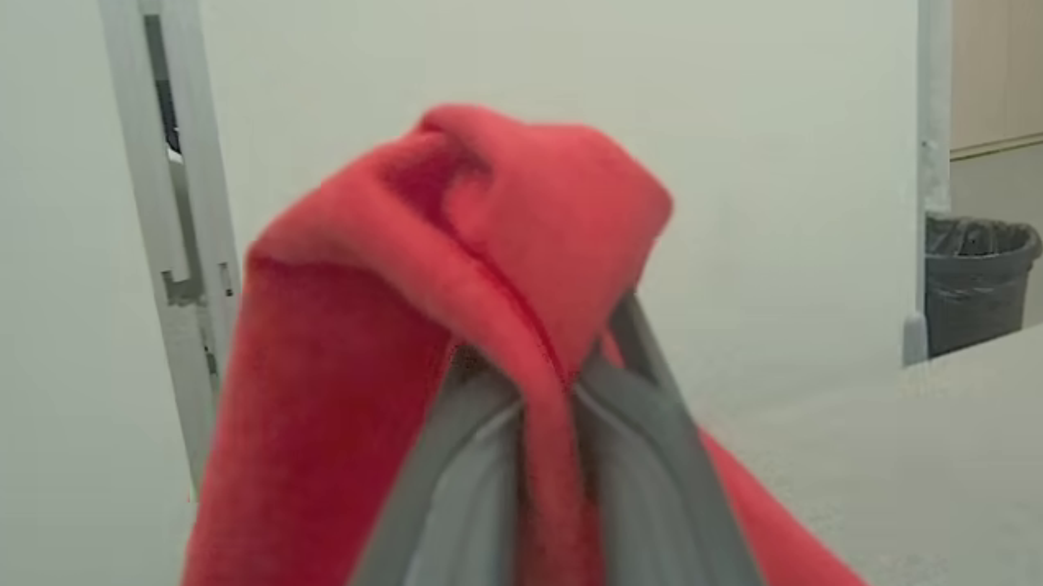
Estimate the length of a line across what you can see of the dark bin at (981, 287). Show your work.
Real size ≈ 15.3 cm
Edge pixels: (925, 287), (1025, 287)
Apparent size = 1025 - 925 = 100 px
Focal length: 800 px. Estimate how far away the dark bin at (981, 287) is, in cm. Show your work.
Depth = focal length · real size / apparent size = 800 · 15.3 / 100 = 122.4 cm
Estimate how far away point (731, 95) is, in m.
1.014
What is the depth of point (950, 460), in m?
0.542
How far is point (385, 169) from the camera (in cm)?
9.3
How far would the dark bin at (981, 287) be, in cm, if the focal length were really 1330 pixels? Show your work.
Depth = focal length · real size / apparent size = 1330 · 15.3 / 100 = 203.5 cm
